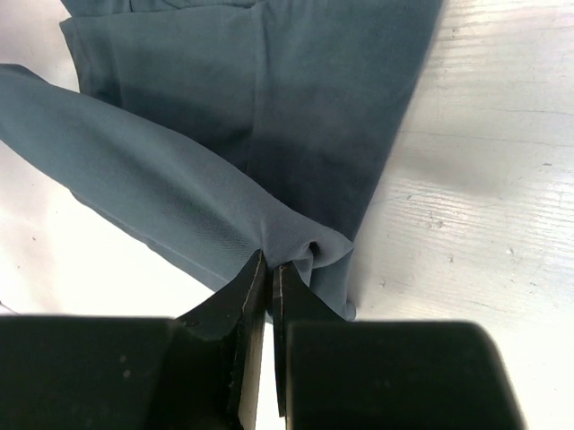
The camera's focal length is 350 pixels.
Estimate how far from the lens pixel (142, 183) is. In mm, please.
180 millimetres.

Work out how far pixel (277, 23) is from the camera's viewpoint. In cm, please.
19.5 centimetres.

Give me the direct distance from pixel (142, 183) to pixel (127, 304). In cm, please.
29.2 centimetres.

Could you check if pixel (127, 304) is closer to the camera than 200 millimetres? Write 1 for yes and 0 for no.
0

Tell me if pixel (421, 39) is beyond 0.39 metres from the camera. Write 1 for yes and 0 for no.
0

